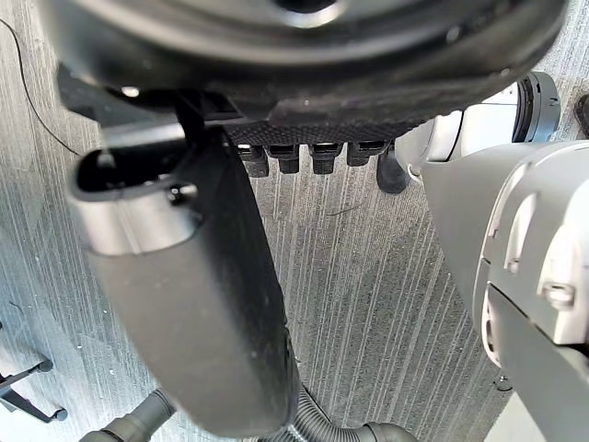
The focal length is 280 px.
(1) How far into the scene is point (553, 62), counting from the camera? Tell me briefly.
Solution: It's roughly 46.1 cm from the lens.
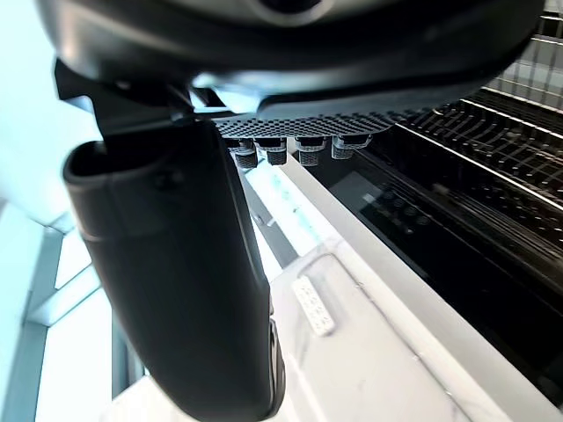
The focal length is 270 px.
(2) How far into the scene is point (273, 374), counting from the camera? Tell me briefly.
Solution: It's roughly 7.6 cm from the lens.
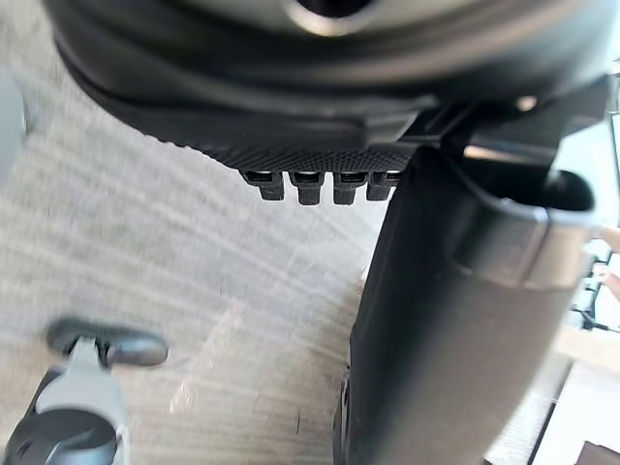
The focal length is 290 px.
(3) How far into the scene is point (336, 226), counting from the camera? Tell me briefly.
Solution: It's roughly 82.3 cm from the lens.
